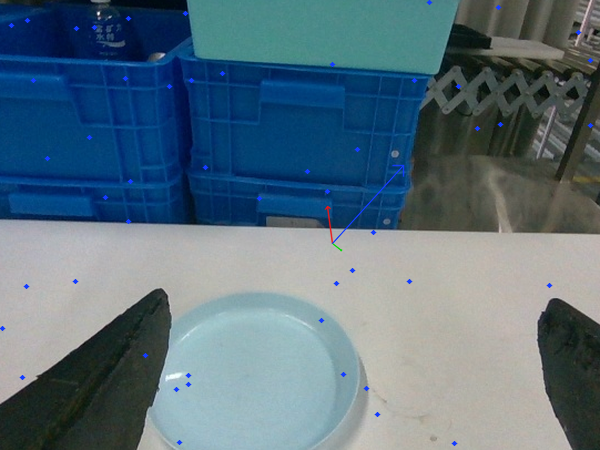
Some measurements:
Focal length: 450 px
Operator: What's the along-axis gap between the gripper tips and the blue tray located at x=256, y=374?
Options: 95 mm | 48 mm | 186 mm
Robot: 186 mm
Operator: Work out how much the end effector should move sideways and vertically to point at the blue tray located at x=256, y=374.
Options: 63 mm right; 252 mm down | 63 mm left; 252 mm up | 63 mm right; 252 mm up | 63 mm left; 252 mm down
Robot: 63 mm left; 252 mm down
